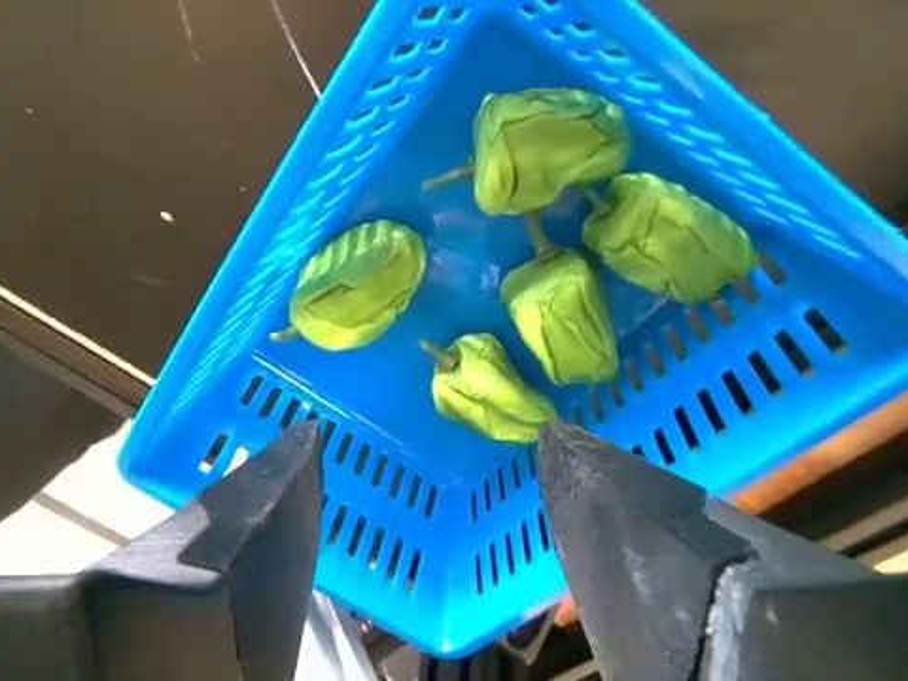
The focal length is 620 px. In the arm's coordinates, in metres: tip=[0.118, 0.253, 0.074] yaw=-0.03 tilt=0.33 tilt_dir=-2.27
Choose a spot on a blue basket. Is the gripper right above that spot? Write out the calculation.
Blue basket: at (757, 369)
Where the gripper would land: (481, 247)
Offset right in the image ~ 0.067 m
Offset up in the image ~ -0.008 m
Image right, in the arm's axes = (cos(yaw), sin(yaw)) = (cos(-0.03), sin(-0.03)) = (1.000, -0.030)
Image up, in the arm's axes = (-sin(yaw), cos(yaw)) = (0.030, 1.000)
Move = offset right * image right + offset up * image up = 0.067 * (1.000, -0.030) + (-0.008) * (0.030, 1.000) = (0.067, -0.010) m
Target = tip + move = (0.118, 0.253) + (0.067, -0.010) = (0.185, 0.243) m
Length of the move = sqrt(0.067**2 + (-0.010)**2) = 0.068 m
Lined up (within 0.02 m)? 0.068 >= 0.02, so no
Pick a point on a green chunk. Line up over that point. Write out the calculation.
Green chunk: at (664, 237)
Where the gripper would land: (481, 247)
Offset right in the image ~ 0.043 m
Offset up in the image ~ 0.016 m
Image right, in the arm's axes = (cos(yaw), sin(yaw)) = (cos(-0.03), sin(-0.03)) = (1.000, -0.030)
Image up, in the arm's axes = (-sin(yaw), cos(yaw)) = (0.030, 1.000)
Move = offset right * image right + offset up * image up = 0.043 * (1.000, -0.030) + 0.016 * (0.030, 1.000) = (0.043, 0.015) m
Target = tip + move = (0.118, 0.253) + (0.043, 0.015) = (0.161, 0.268) m
Length of the move = sqrt(0.043**2 + 0.015**2) = 0.046 m
Already lined up (within 0.02 m)? 0.046 >= 0.02, so no
